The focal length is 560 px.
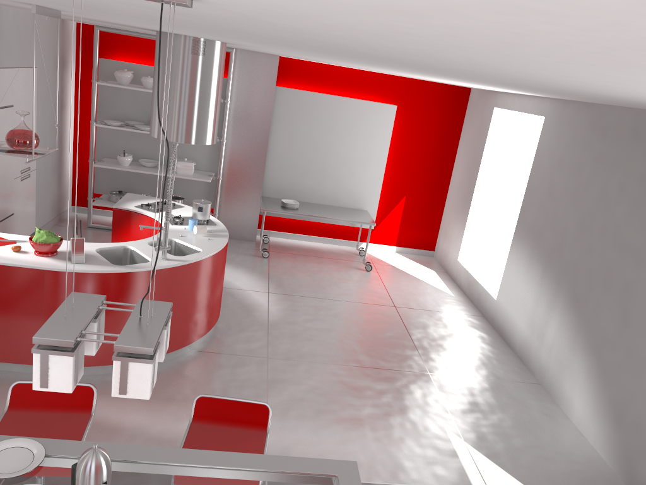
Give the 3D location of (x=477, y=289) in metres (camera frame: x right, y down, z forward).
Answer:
(1.94, 0.59, 7.03)

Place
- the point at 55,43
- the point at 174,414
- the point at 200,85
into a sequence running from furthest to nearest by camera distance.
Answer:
the point at 55,43 → the point at 200,85 → the point at 174,414

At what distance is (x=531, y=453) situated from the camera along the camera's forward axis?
4.23 m

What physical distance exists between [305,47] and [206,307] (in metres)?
2.58

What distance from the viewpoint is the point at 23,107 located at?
609 centimetres

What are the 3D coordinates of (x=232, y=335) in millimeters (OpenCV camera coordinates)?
(-855, 878, 5282)

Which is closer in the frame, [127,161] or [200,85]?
[200,85]

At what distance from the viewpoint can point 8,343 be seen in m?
4.09

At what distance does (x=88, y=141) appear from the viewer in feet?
25.8

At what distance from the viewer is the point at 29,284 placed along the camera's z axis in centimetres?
397

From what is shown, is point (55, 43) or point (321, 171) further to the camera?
point (321, 171)

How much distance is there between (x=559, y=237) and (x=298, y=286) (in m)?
2.98

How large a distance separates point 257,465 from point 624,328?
331 cm

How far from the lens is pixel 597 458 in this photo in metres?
4.31

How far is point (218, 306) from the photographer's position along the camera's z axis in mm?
5243

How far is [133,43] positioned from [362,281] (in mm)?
4423

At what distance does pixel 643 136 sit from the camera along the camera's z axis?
14.2 feet

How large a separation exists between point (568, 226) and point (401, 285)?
2590 millimetres

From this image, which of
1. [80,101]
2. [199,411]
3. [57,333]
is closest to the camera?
[57,333]

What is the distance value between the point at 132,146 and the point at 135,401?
4.50 metres

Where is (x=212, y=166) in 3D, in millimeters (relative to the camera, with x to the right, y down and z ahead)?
(-1545, -1061, 7809)

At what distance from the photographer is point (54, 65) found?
6814mm

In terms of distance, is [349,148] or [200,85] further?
[349,148]
